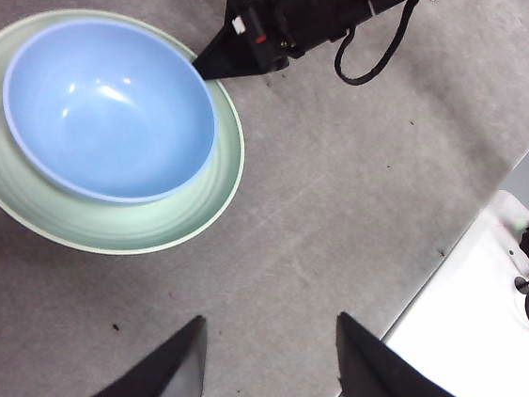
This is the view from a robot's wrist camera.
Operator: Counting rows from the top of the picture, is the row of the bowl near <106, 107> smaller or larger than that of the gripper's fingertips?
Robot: The row number is smaller for the bowl near <106, 107>.
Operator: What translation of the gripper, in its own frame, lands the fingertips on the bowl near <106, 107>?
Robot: Estimate: 5.2 in to the left, 1.5 in up and 9.7 in forward.
